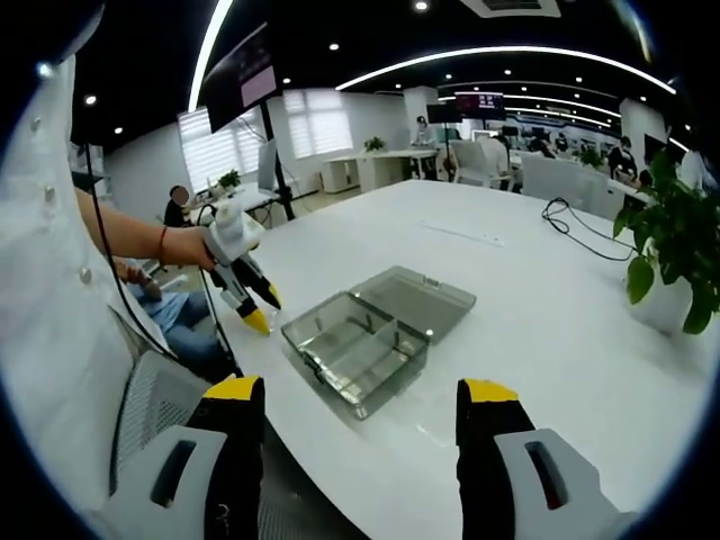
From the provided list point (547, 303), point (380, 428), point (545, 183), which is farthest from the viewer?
point (545, 183)

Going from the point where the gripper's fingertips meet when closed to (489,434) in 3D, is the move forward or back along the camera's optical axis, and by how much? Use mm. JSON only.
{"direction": "back", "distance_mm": 49}

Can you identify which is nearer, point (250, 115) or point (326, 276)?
point (326, 276)

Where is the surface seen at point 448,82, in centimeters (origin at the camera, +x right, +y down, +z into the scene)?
(222.1, -488.8, 424.5)

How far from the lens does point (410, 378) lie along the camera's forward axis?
0.259 meters

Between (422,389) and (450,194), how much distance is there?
0.914m

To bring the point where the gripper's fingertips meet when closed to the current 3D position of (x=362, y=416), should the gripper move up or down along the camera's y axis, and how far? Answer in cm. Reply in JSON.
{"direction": "down", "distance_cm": 8.8}

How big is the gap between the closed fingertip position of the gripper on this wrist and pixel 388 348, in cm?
18.7

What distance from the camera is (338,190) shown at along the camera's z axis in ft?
15.623

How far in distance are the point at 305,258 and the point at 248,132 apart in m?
4.944

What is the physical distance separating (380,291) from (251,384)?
26.9cm

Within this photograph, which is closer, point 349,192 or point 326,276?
point 326,276

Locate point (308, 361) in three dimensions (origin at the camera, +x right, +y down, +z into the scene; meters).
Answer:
(-0.060, 0.099, 0.258)

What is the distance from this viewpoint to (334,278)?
48.8 cm

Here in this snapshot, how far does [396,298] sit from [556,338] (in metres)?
0.259

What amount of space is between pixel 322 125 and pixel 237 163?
2.141 metres

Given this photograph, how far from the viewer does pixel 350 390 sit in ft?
0.849

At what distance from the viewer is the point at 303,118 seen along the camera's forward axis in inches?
174.23

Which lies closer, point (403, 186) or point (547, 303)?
point (547, 303)

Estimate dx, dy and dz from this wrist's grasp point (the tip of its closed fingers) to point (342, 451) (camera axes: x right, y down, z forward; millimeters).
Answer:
(-22, 118, 69)

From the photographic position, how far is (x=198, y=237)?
285 millimetres

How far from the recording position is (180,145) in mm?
3162

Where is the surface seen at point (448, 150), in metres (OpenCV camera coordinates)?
(1.421, -2.033, 3.291)

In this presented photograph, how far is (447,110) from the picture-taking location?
2.834 metres

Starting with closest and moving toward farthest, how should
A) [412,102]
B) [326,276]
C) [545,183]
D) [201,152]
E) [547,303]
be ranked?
[547,303]
[326,276]
[545,183]
[201,152]
[412,102]

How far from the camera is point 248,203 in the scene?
90.8 cm

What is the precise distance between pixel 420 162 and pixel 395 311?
13.119 feet
